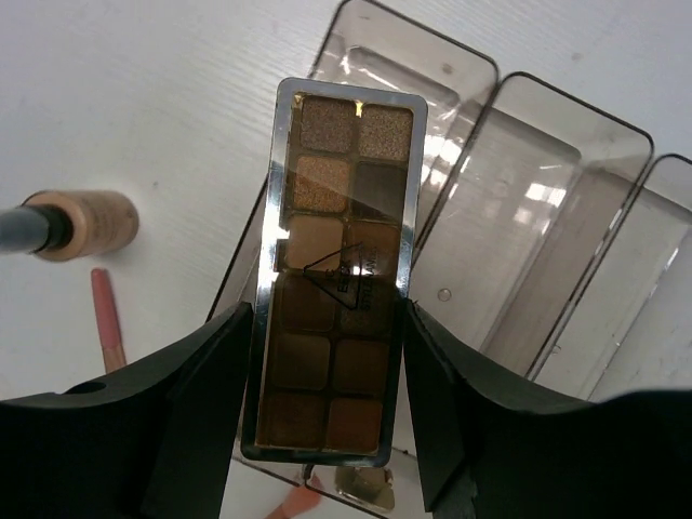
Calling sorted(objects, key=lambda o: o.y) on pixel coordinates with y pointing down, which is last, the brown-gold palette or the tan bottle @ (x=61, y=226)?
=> the tan bottle
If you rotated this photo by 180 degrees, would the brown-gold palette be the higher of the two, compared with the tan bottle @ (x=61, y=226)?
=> no
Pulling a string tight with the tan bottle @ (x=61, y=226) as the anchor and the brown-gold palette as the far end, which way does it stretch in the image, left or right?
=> right
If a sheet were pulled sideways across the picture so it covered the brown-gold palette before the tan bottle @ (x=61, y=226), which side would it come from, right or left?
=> right
